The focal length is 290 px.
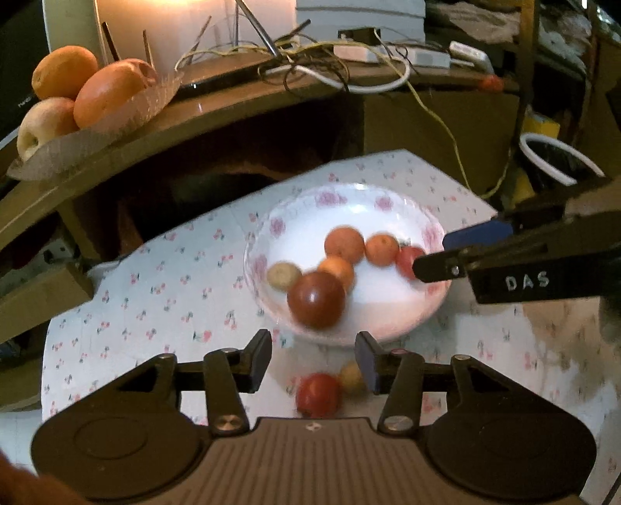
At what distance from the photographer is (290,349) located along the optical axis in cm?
21.8

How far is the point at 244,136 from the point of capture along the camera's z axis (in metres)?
0.38

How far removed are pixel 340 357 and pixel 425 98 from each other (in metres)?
0.39

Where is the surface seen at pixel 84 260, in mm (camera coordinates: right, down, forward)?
(-288, -11, 282)

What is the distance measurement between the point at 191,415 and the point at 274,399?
66mm

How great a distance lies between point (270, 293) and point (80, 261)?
0.27 metres

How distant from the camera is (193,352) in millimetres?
220

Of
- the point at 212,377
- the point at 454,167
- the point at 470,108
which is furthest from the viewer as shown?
the point at 454,167

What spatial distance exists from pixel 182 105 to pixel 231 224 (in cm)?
16.7

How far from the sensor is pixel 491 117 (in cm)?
43.6

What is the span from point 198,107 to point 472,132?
465 mm

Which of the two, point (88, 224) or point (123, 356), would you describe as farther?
point (88, 224)

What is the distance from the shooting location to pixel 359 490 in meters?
0.04

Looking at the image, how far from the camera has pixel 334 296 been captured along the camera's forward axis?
193 millimetres

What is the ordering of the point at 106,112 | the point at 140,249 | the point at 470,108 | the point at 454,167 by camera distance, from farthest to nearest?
1. the point at 454,167
2. the point at 470,108
3. the point at 140,249
4. the point at 106,112

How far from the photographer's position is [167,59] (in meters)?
0.45

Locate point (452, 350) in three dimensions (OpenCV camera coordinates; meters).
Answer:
(0.110, 0.064, 0.202)

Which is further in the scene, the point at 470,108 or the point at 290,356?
the point at 470,108

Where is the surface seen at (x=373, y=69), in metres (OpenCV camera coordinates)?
(0.092, -0.301, 0.355)

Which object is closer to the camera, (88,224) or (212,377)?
(212,377)

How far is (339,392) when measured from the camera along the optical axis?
0.18m

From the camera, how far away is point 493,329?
20.7cm

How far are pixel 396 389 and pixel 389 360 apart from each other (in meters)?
0.03
